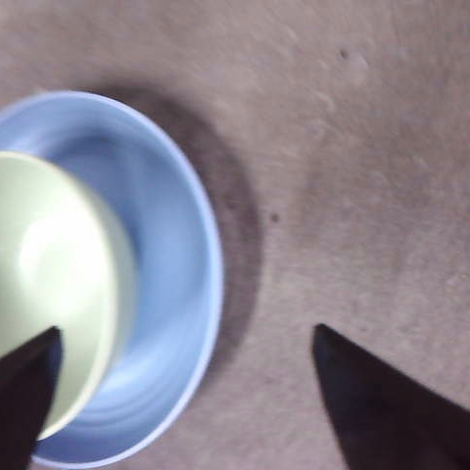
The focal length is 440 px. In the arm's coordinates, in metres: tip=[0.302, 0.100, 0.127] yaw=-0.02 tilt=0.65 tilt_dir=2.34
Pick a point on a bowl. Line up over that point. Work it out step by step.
Bowl: at (2, 264)
Where the gripper would land: (286, 310)
Error right in the image ≈ -0.168 m
Error up in the image ≈ 0.020 m
Image right, in the arm's axes = (cos(yaw), sin(yaw)) = (cos(-0.02), sin(-0.02)) = (1.000, -0.020)
Image up, in the arm's axes = (-sin(yaw), cos(yaw)) = (0.020, 1.000)
Move = error right × image right + error up × image up = -0.168 × (1.000, -0.020) + 0.020 × (0.020, 1.000) = (-0.168, 0.023) m
Goal = tip + move = (0.302, 0.100) + (-0.168, 0.023) = (0.134, 0.123) m
Length of the move = √((-0.168)² + 0.023²) = 0.170 m
Lined up before moving (within 0.02 m)? 0.170 ≥ 0.02, so no
